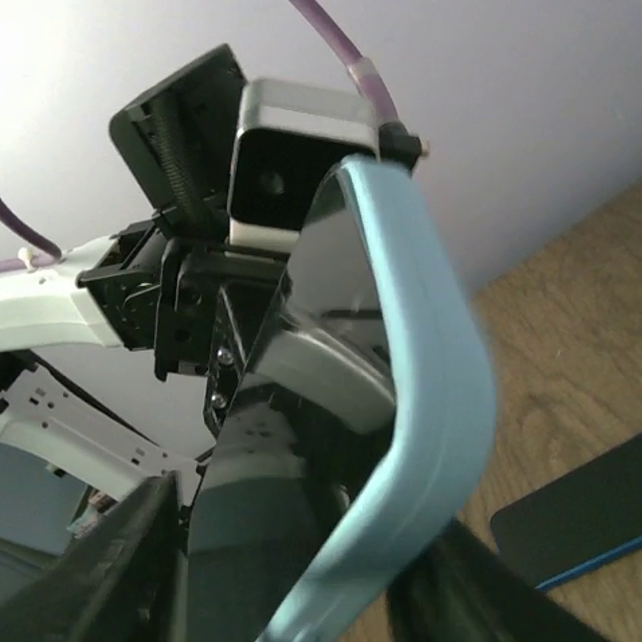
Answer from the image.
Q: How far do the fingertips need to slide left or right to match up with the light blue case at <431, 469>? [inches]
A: right: 0.6 in
